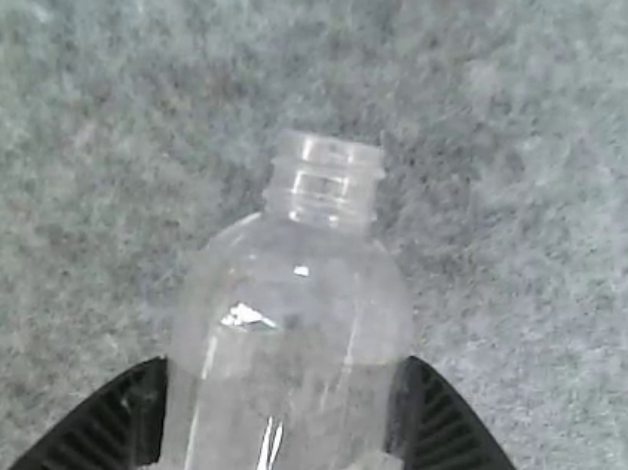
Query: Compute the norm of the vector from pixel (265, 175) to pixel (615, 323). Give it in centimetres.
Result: 9.9 cm
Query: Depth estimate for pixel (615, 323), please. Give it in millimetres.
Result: 177 mm
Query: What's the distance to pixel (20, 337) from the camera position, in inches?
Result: 5.5 in
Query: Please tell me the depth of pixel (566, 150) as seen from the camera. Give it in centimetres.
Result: 16.4 cm
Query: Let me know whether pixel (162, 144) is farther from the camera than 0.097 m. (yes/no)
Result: yes
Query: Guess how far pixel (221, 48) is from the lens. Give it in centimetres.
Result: 13.9 cm
